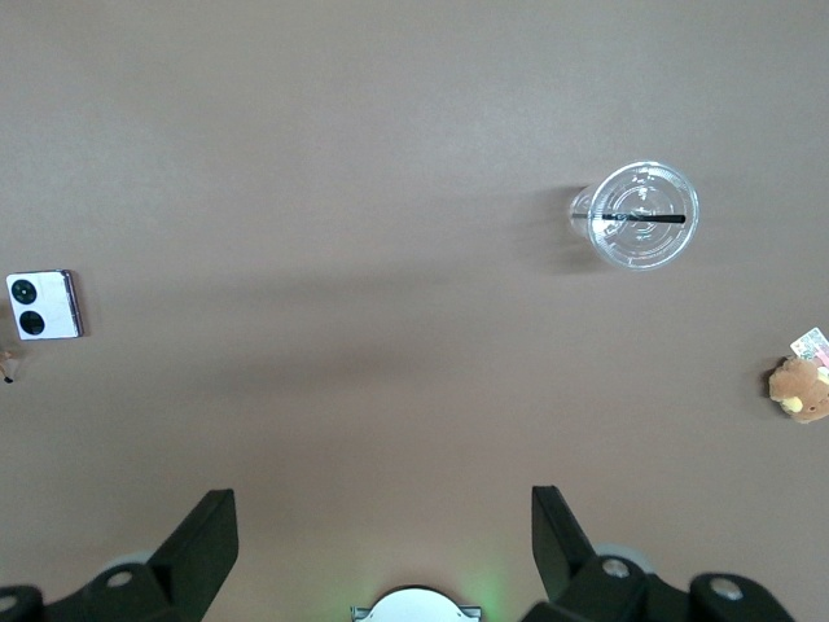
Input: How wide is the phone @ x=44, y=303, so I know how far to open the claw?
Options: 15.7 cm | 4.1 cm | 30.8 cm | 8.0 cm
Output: 8.0 cm
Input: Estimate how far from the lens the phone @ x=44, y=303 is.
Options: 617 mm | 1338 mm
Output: 617 mm
